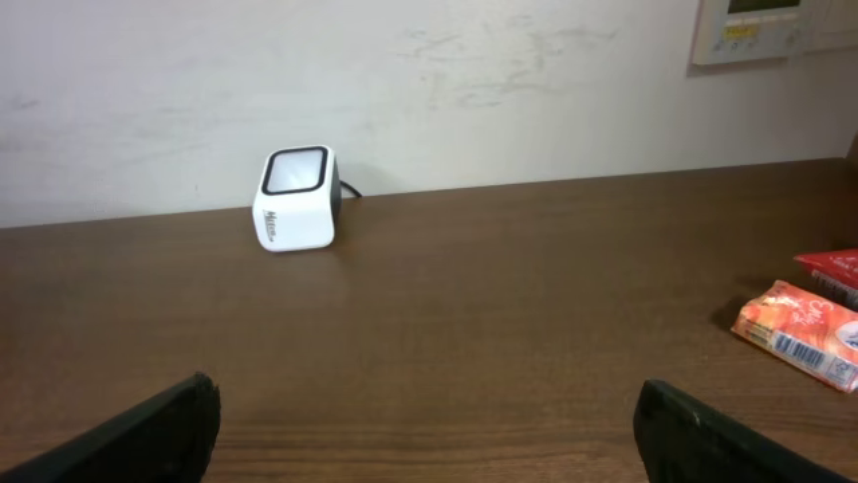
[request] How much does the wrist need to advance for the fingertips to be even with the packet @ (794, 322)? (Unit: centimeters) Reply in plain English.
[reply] Approximately 18.0 cm.
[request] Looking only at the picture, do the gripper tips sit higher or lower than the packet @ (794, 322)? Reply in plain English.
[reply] The gripper tips are lower in the picture.
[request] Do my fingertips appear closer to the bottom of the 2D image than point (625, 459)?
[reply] No.
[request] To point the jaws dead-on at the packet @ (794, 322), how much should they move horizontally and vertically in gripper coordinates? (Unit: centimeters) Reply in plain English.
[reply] You'd move 25.7 cm to the right and 10.6 cm down.
